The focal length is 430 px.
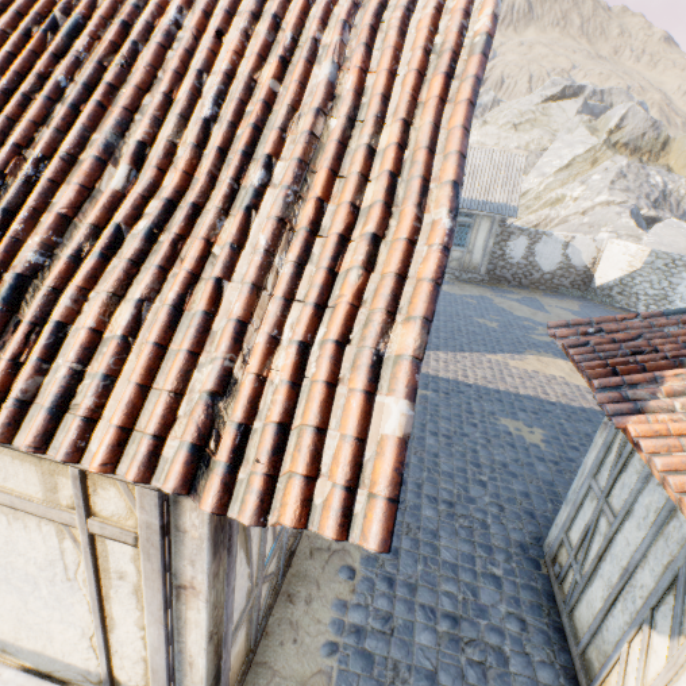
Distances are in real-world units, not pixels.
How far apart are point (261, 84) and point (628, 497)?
4.86m

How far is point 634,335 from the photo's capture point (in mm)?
4307

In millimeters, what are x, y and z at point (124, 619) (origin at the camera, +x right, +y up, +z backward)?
(-1365, -1727, -2510)

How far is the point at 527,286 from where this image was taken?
24399 mm

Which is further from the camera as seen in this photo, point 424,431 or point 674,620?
point 424,431

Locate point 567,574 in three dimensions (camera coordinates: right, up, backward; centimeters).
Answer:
(270, -281, -512)

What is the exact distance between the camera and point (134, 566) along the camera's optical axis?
2319 millimetres

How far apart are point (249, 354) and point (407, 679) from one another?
12.7 ft

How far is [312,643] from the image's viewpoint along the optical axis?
4.18 meters

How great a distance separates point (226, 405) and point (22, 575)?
198 cm

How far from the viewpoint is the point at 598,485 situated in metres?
4.97

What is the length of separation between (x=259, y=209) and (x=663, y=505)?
4104 mm

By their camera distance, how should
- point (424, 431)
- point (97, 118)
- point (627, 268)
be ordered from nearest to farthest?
point (97, 118) < point (424, 431) < point (627, 268)

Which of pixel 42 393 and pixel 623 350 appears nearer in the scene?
pixel 42 393

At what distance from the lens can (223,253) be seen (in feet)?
7.80

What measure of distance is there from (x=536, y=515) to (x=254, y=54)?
6.85 m

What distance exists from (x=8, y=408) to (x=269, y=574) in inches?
116

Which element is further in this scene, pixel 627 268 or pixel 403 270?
pixel 627 268

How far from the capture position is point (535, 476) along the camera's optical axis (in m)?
7.61

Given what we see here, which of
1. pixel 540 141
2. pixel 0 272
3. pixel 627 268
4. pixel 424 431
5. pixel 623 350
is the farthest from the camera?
pixel 540 141

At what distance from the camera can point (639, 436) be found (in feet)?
9.33

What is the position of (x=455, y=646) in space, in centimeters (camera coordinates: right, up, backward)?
(119, -324, -441)

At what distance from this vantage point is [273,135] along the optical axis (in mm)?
2742
